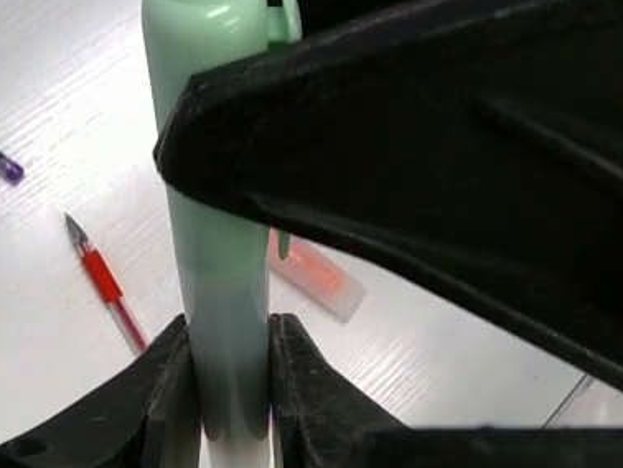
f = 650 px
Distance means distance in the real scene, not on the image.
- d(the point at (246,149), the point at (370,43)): 1.9 cm.
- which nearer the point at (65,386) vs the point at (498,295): The point at (498,295).
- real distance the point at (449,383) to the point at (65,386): 23.0 cm.
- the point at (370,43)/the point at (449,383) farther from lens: The point at (449,383).
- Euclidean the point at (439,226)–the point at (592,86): 2.5 cm.
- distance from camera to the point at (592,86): 7.4 cm.
